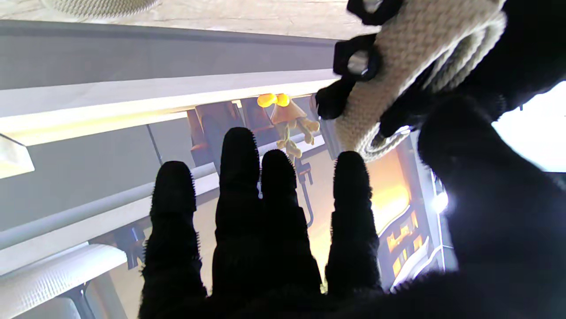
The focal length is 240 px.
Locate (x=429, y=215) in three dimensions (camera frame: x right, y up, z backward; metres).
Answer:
(0.670, -0.256, -1.099)

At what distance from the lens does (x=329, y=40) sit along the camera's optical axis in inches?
27.39

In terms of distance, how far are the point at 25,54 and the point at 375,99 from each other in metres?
0.415

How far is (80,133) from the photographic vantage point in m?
0.317

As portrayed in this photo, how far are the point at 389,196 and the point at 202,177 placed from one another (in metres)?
0.710

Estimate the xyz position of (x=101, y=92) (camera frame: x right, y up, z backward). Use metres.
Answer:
(-0.255, 0.094, -0.337)

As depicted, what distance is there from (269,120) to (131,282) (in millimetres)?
370

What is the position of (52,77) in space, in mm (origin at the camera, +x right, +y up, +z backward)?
(-298, 105, -307)

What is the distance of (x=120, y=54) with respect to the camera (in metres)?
0.359

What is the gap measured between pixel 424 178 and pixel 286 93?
875 mm

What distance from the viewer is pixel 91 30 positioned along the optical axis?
0.338m

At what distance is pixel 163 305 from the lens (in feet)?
0.264

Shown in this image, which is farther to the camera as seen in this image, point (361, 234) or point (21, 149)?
point (21, 149)

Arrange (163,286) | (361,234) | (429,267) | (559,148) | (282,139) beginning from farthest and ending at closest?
(559,148)
(429,267)
(282,139)
(361,234)
(163,286)

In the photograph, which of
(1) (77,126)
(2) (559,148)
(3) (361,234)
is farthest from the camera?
(2) (559,148)

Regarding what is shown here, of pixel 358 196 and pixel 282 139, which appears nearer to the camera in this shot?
pixel 358 196

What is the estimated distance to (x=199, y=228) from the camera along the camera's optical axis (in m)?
0.400

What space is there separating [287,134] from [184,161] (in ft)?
0.790

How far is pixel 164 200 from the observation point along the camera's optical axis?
0.347 feet

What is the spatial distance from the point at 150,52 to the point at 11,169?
0.782ft

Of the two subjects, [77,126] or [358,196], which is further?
[77,126]

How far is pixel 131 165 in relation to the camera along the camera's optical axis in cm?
34.9

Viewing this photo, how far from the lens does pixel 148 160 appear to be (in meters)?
0.365
